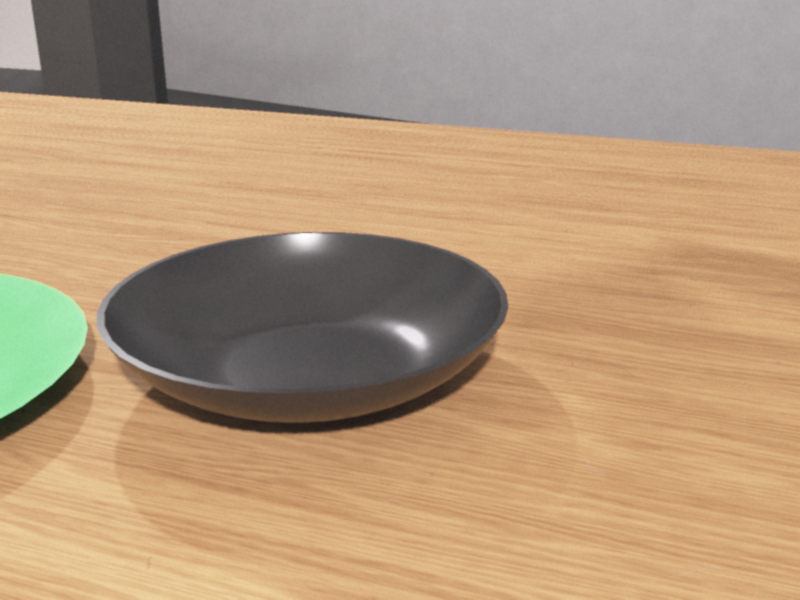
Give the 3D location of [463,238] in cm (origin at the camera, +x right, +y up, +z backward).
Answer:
(3.9, 3.8, -56.7)

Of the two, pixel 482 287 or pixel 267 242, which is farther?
pixel 267 242

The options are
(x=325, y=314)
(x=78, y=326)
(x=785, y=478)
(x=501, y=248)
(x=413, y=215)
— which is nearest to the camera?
(x=785, y=478)

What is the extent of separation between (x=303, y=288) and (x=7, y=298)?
0.141 metres

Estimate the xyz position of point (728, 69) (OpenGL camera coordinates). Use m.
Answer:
(1.258, 0.883, -3.539)

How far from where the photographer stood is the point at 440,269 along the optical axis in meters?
0.439

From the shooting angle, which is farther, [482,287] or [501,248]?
[501,248]

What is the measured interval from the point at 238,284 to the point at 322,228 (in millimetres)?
144

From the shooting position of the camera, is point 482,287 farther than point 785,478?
Yes

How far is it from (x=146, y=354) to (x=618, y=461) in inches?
7.59

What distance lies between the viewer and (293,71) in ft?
15.357

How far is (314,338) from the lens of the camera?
42.5 cm

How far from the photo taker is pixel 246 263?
455mm

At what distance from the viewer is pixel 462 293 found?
16.61 inches

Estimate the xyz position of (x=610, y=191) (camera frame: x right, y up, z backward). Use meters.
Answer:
(0.151, 0.078, -0.662)

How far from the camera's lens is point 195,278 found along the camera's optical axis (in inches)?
17.25

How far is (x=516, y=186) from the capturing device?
2.210ft

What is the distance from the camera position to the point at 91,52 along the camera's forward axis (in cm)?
164.5

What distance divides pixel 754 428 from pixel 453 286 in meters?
0.144

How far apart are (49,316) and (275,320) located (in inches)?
4.03

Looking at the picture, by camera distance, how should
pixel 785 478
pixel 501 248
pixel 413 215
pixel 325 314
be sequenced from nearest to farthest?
pixel 785 478 < pixel 325 314 < pixel 501 248 < pixel 413 215

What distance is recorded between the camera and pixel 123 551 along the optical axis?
0.952 ft

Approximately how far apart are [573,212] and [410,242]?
199 mm
